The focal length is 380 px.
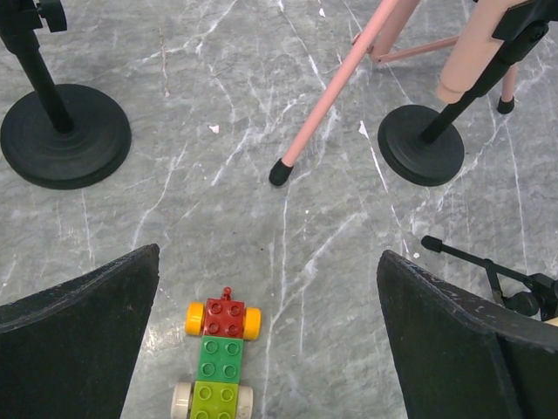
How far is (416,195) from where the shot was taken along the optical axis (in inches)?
17.18

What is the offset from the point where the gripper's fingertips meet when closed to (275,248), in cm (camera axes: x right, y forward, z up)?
(0.2, 22.7, -2.0)

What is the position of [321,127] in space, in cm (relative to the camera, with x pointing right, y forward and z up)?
(5.0, 44.7, 9.7)

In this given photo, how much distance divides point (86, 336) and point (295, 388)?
0.27 metres

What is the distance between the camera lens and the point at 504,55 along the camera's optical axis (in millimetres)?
322

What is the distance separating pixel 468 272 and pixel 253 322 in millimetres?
249

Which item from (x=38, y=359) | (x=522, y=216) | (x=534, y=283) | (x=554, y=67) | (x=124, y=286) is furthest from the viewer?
(x=554, y=67)

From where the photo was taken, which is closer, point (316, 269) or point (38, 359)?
point (38, 359)

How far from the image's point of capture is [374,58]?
45.7cm

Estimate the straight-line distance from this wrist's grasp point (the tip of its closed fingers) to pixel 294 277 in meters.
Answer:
0.23

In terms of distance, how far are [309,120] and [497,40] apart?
0.539 ft

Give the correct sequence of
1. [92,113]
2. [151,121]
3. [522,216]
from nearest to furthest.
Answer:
1. [92,113]
2. [151,121]
3. [522,216]

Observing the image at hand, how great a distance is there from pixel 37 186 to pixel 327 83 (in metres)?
0.34

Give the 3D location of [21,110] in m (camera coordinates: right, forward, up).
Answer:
(-0.246, 0.358, 0.094)

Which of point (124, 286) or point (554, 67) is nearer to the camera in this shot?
point (124, 286)

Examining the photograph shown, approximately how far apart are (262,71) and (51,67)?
0.23m

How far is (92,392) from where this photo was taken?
0.323 ft

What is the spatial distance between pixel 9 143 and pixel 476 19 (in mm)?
412

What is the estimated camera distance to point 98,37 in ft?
1.42

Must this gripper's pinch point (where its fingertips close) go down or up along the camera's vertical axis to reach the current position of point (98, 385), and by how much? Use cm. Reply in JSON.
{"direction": "down", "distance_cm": 2.9}

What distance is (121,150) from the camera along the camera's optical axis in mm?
374

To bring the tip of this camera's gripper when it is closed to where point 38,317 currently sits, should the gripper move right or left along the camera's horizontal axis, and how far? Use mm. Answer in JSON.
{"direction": "left", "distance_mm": 46}

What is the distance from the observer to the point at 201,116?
420mm

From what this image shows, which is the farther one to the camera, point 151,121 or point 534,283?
point 151,121

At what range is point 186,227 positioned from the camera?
366 millimetres

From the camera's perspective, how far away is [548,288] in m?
0.33

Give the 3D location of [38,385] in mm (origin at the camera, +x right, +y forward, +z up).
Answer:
(-49, 77, -36)
